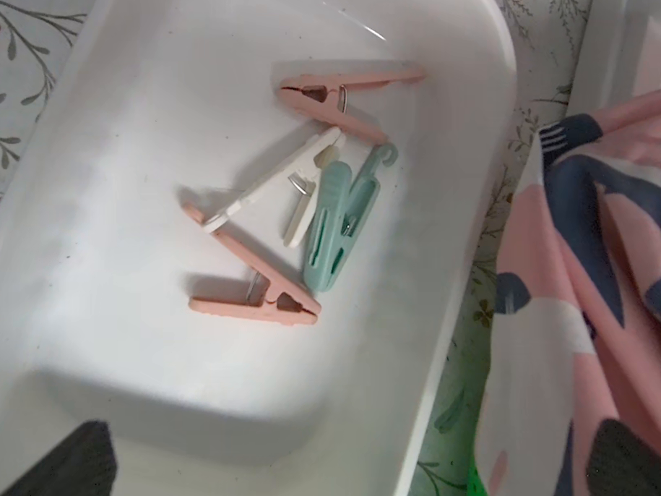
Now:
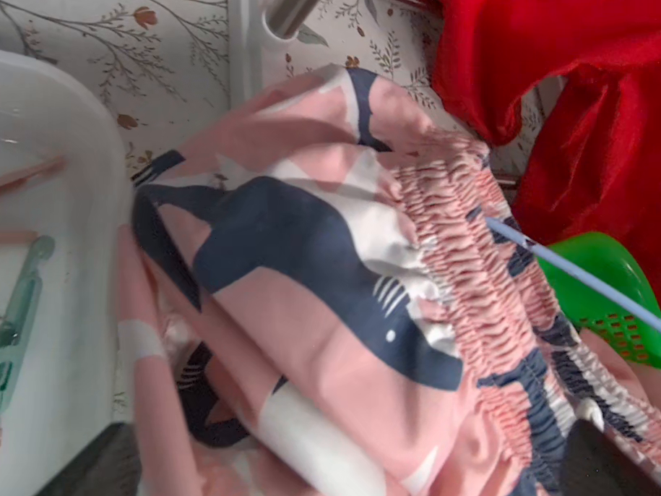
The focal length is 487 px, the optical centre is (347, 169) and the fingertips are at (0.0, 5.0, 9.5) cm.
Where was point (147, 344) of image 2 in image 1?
[583, 340]
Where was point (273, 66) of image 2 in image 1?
[660, 45]
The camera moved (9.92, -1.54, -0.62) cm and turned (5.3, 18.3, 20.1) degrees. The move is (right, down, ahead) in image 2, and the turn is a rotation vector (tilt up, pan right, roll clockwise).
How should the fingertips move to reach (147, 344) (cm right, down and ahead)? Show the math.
Match in image 1: (583, 340)
Lens distortion: small
Corrected for the turn = (583, 340) rotated by (-5.3, -18.3, -20.1) degrees = (465, 310)
Parallax in x = 465 - 147 = 318 px
Pixels from centre = 465 - 347 = 118 px
Depth = (focal length * move right - pixels from centre * move ahead) / parallax = (487 * 9.92 - 118 * (-0.62)) / 318 = (4831.04 - (-73.16)) / 318 = 4904.2 / 318 = 15.4 cm
Right of the camera ~ -6.4 cm
Down from the camera ~ 5.2 cm
Offset = (right, down, depth) - fingertips = (-6.4, 5.2, 15.4) - (0.0, 5.0, 9.5) = (-6.4, 0.2, 5.9) cm
Between the fingers? no
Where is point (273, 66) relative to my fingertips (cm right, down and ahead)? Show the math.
Match in image 1: (660, 45)
Lens distortion: small
Corrected for the turn = (660, 45) rotated by (-5.3, -18.3, -20.1) degrees = (427, 43)
Parallax in x = 427 - 273 = 154 px
Pixels from centre = 427 - 347 = 80 px
Depth = (focal length * move right - pixels from centre * move ahead) / parallax = (487 * 9.92 - 80 * (-0.62)) / 154 = (4831.04 - (-49.6)) / 154 = 4880.64 / 154 = 31.7 cm
Right of the camera ~ -4.8 cm
Down from the camera ~ -6.3 cm
Offset = (right, down, depth) - fingertips = (-4.8, -6.3, 31.7) - (0.0, 5.0, 9.5) = (-4.8, -11.3, 22.2) cm
Between the fingers? no
